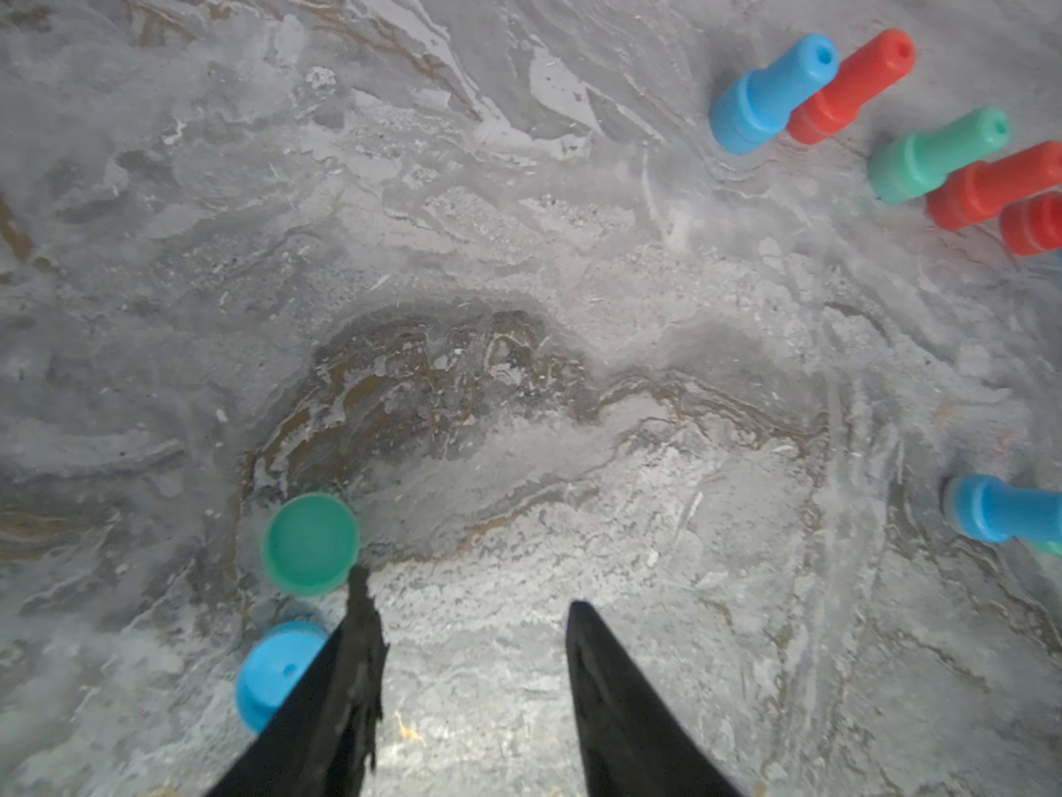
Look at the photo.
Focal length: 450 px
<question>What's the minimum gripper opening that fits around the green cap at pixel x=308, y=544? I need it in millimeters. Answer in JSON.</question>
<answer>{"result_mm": 26}</answer>
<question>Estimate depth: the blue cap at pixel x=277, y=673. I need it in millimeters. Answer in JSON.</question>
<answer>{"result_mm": 122}</answer>
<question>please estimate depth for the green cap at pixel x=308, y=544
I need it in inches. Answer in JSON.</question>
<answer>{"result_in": 5.1}</answer>
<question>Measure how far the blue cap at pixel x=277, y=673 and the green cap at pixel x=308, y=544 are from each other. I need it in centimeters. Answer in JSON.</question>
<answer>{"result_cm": 3.2}</answer>
